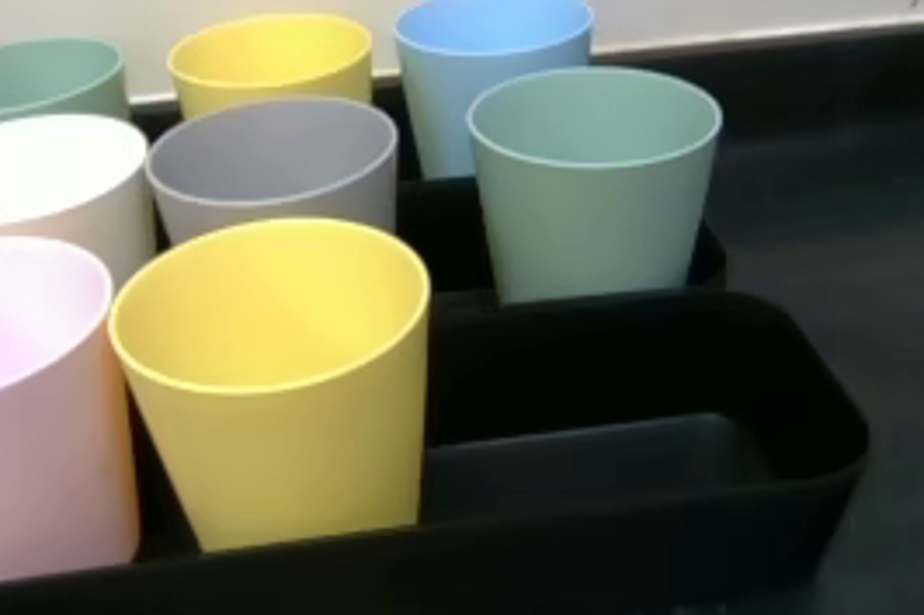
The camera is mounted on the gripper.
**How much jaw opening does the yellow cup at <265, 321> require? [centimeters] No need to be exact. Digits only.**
6

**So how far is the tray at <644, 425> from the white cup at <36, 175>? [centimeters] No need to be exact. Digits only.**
21

